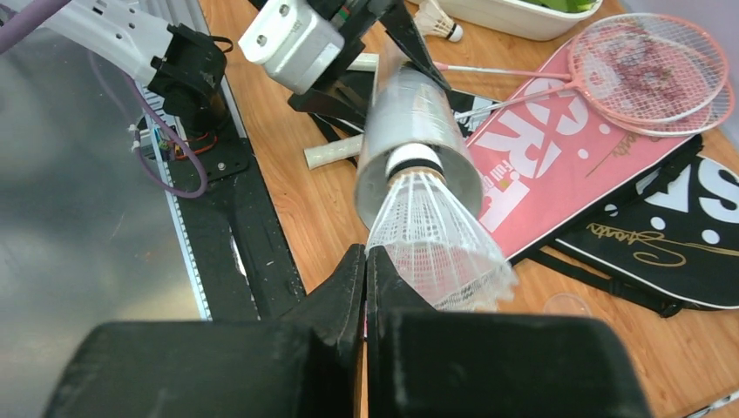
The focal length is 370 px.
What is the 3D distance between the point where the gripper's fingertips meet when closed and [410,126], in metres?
0.086

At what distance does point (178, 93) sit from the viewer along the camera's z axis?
1.390ft

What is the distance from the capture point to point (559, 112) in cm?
56.0

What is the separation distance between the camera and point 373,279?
0.103 meters

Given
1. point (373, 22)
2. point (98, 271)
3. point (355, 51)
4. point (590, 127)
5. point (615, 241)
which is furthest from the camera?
point (590, 127)

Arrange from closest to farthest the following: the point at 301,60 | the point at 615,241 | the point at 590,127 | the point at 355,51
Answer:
the point at 301,60 < the point at 355,51 < the point at 615,241 < the point at 590,127

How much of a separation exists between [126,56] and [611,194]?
62.6 cm

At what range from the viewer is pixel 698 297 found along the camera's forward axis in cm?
48.5

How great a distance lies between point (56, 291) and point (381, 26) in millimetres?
601

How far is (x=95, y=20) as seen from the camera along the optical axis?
0.368 meters

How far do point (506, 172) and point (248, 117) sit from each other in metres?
0.385

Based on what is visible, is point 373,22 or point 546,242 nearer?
point 373,22

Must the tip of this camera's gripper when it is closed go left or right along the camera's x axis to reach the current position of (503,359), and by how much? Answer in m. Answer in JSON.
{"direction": "right", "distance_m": 0.017}

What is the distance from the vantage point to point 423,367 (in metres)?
0.031

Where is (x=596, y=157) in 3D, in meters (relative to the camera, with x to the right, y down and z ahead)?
(0.338, -0.073, 0.543)

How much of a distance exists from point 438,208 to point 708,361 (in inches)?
22.34

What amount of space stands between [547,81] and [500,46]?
4.22 inches

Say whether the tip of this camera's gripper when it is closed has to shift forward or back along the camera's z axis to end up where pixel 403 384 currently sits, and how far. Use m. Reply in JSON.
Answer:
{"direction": "back", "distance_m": 0.118}

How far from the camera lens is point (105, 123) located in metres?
0.540

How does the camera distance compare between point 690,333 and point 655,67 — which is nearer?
point 690,333

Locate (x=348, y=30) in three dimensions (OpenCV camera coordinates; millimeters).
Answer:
(-12, -119, 251)

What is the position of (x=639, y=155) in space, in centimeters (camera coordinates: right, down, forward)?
(40.1, -7.6, 54.3)

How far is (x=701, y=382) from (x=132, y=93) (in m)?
0.883

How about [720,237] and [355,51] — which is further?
[720,237]

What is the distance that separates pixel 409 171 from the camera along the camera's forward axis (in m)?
0.172

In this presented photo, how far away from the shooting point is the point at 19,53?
1.862ft

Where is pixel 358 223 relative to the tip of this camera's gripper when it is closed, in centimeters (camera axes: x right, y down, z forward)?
(-0.4, 0.5, 36.9)
